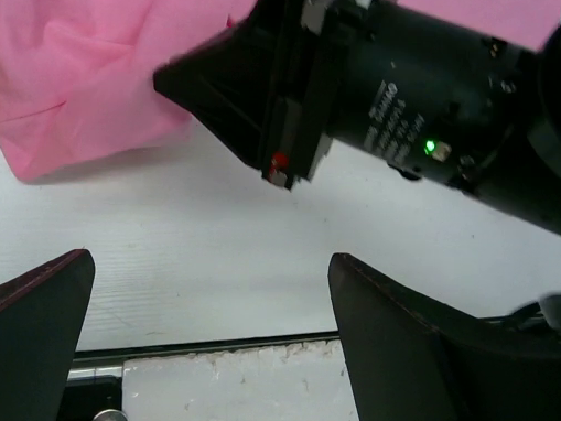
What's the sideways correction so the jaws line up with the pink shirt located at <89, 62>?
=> Left 97 millimetres
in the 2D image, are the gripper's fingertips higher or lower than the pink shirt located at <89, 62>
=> Lower
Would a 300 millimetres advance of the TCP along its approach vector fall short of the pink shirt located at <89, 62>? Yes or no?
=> No
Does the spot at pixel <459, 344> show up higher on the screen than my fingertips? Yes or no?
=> No
